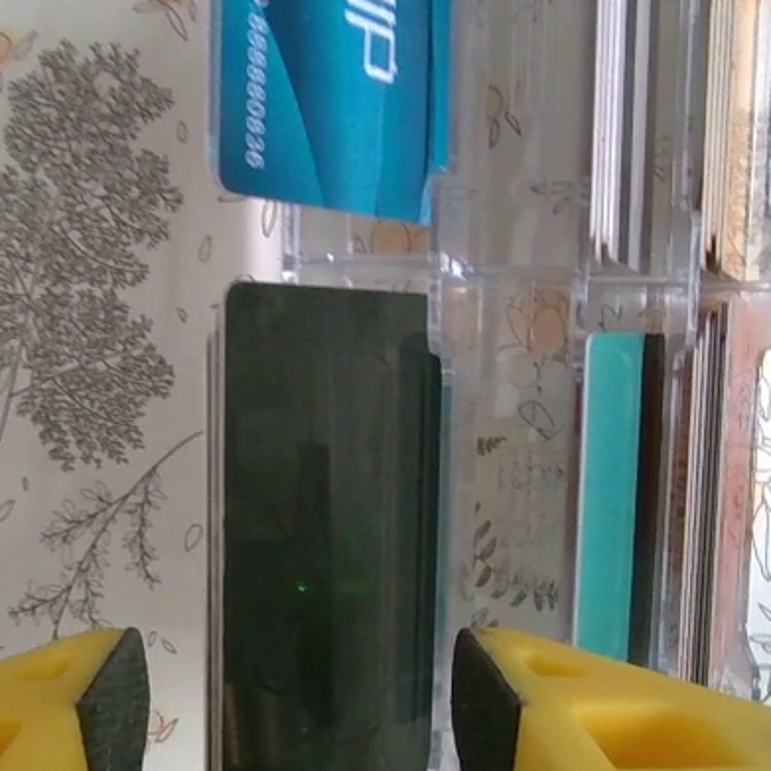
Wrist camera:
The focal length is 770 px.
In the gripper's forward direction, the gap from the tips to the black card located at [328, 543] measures 0.020 metres.
